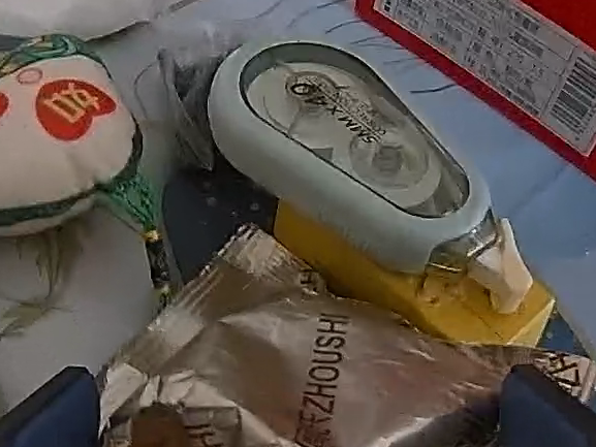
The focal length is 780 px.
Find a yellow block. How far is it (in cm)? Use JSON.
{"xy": [443, 306], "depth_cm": 18.0}
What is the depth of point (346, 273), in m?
0.196
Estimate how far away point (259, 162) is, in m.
0.187
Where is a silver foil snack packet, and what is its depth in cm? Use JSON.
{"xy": [340, 436], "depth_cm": 13.3}
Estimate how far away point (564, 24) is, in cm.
23.4
